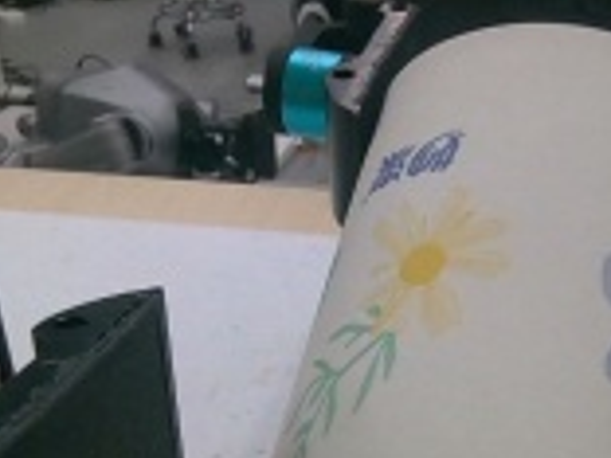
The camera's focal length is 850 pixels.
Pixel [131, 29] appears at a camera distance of 351.8 cm.
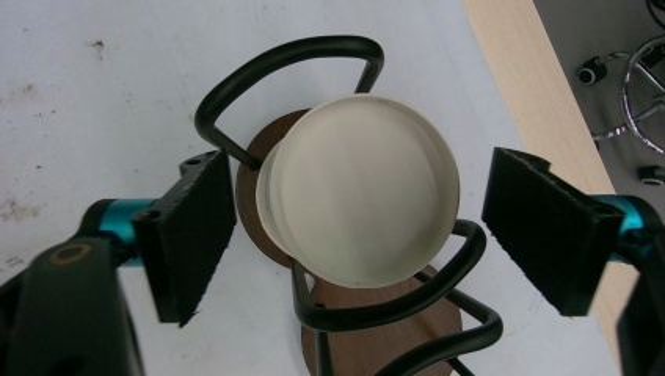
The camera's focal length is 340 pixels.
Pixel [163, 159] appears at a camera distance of 22.0 cm.
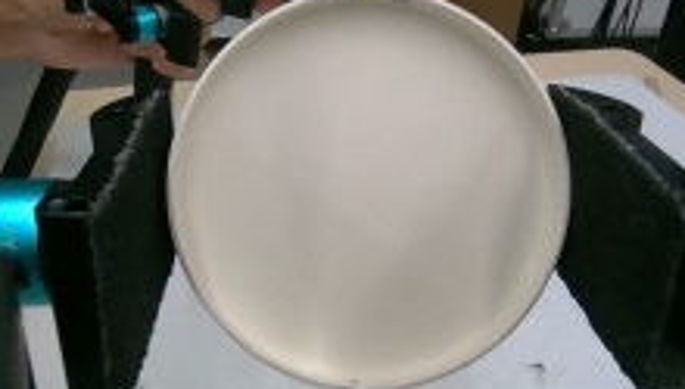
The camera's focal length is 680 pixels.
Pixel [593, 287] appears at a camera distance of 9.2 cm.
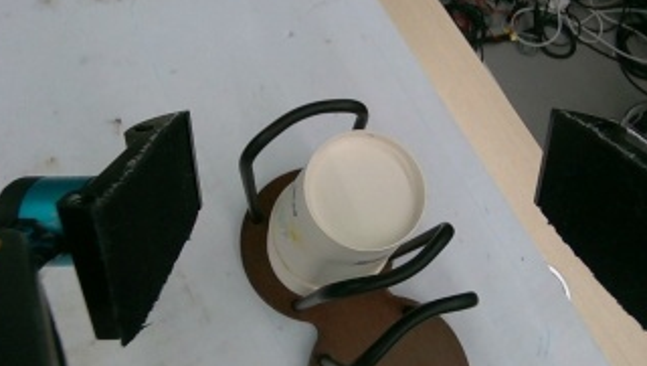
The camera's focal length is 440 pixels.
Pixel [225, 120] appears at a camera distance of 33.6 cm.
